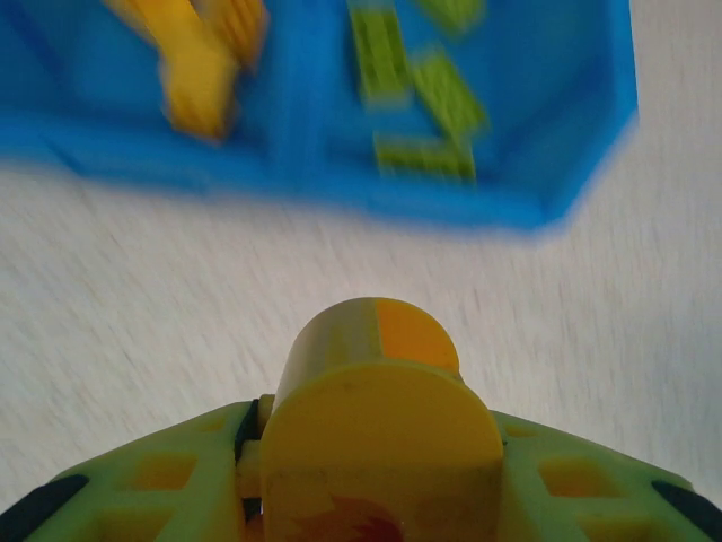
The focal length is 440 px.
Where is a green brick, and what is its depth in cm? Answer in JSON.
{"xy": [377, 31], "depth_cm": 28.6}
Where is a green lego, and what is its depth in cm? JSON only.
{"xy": [434, 157], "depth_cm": 27.6}
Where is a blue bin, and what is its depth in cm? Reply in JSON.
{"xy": [547, 64], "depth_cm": 25.8}
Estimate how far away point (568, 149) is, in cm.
22.9
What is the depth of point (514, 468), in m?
0.067
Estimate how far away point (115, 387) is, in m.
0.236
